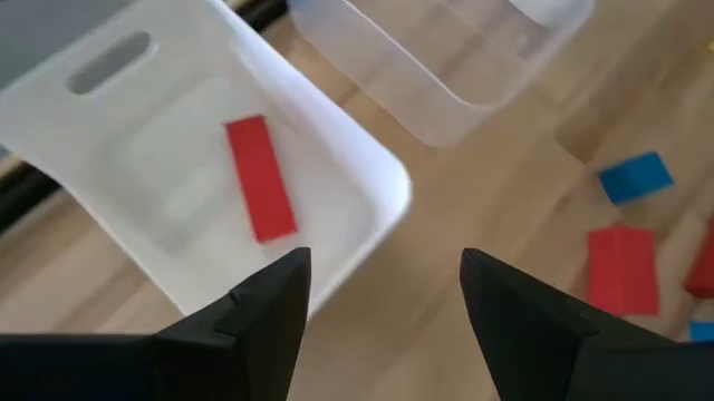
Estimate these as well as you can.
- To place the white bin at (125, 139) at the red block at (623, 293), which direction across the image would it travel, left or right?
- right
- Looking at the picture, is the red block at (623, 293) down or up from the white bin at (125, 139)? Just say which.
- down
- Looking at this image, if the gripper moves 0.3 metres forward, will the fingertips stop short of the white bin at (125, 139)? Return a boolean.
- false
